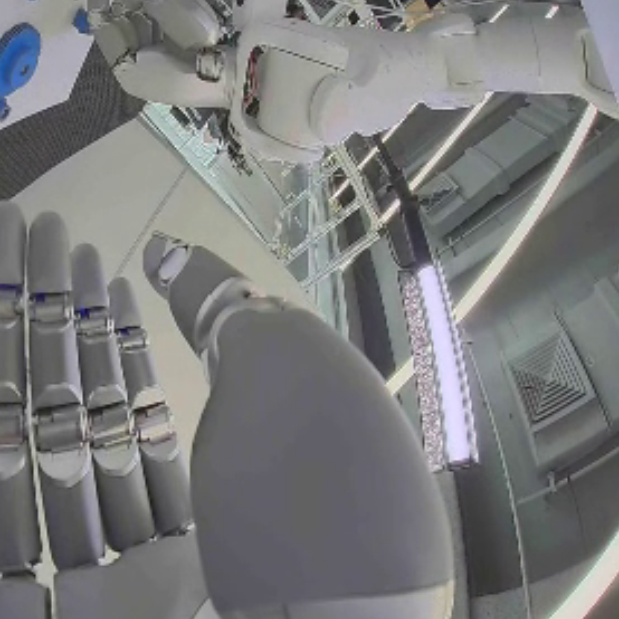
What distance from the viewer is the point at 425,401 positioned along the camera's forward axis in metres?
0.640

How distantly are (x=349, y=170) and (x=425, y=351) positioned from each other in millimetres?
977

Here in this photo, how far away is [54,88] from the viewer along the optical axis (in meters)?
0.261

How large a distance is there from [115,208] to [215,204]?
1.584 feet

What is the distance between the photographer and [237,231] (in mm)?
1424

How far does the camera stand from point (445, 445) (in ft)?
1.937

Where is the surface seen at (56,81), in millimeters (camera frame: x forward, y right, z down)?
(257, -294, -255)

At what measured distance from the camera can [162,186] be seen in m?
1.314

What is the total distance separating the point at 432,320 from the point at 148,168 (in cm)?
127.8

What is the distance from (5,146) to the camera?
0.227m

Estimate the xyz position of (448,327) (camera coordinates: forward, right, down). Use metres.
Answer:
(0.658, 0.309, 0.024)

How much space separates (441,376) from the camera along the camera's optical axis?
63.7 cm

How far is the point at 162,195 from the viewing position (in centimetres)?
131.4

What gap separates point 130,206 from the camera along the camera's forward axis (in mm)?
1180

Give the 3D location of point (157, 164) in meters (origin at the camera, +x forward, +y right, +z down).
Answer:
(1.272, -0.687, -0.586)
